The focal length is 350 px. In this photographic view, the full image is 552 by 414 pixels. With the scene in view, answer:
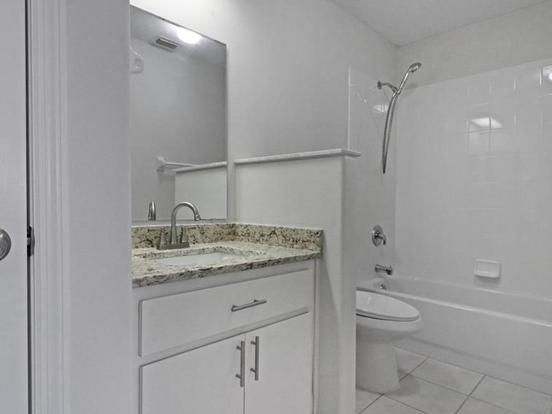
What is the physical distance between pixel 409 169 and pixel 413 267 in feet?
2.80

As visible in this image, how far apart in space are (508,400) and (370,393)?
73cm

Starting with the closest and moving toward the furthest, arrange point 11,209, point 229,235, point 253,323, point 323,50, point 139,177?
point 11,209 < point 253,323 < point 139,177 < point 229,235 < point 323,50

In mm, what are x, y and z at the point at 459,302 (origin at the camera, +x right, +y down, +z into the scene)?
(1419, 741, 2803)

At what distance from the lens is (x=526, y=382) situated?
6.97 ft

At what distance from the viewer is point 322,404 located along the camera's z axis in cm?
160

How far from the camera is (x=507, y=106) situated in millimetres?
2660

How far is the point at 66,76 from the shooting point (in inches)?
27.7

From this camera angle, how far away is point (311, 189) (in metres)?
1.61

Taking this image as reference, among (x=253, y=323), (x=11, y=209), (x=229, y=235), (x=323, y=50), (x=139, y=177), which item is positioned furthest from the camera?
(x=323, y=50)

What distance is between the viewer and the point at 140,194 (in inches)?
61.9

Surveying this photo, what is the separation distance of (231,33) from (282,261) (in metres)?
1.30

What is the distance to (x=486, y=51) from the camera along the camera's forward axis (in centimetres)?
276

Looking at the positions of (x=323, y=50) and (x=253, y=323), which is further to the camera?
(x=323, y=50)

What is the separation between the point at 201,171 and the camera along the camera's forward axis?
5.94 ft

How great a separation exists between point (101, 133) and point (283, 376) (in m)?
1.14

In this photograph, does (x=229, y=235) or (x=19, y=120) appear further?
(x=229, y=235)

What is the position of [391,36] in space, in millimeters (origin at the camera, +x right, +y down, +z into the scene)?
(970, -1446, 3011)

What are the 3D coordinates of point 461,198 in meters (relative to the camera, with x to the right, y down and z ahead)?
(1.47, -0.07, 2.85)

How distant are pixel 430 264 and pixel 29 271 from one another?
2921 mm

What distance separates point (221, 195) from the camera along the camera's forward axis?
1.90 meters

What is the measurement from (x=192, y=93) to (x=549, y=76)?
2446mm
